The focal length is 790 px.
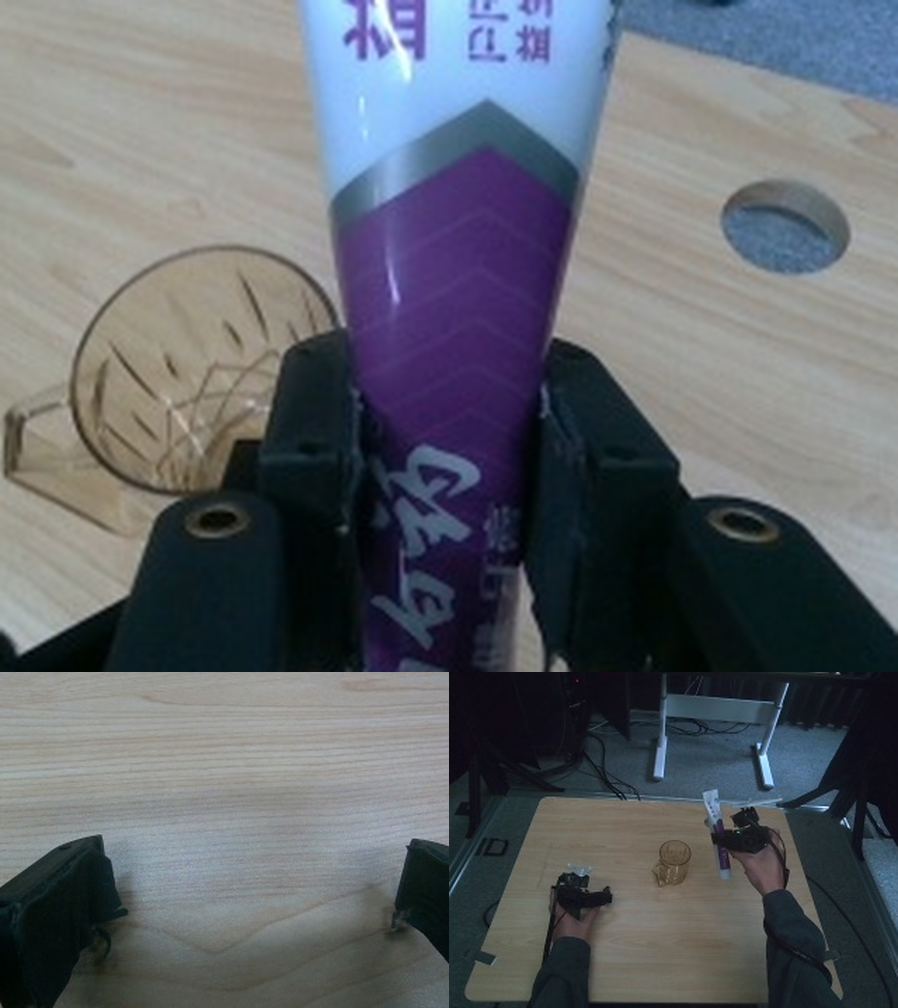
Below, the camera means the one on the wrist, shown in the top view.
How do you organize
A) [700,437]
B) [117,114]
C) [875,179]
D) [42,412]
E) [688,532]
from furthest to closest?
[117,114], [875,179], [700,437], [42,412], [688,532]

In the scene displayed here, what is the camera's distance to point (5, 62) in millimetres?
426

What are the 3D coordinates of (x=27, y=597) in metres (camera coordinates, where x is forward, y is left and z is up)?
(0.274, 0.157, -0.098)

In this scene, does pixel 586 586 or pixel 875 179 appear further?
pixel 875 179

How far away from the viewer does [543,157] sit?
0.080m

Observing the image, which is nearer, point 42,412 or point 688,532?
point 688,532

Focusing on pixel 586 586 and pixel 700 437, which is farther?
pixel 700 437

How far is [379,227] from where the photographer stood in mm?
81

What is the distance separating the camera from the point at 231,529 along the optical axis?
0.233 ft

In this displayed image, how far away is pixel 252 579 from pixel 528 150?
48 millimetres

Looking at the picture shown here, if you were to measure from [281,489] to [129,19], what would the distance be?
1.475 feet

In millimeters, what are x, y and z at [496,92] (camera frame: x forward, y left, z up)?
(76, -4, 23)

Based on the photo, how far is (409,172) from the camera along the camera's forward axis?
0.257 feet

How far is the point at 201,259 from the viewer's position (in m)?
0.231

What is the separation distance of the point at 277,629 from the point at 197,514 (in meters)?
0.017

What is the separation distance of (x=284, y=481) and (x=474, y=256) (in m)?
0.029

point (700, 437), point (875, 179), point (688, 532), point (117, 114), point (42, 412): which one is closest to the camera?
point (688, 532)

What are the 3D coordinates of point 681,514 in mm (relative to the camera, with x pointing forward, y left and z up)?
(76, -21, -17)

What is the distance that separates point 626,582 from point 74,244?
34.7 centimetres

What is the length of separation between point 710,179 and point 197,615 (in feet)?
1.142

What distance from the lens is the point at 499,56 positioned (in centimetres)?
7.5

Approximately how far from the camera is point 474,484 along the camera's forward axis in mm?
89

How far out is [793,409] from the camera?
0.310m
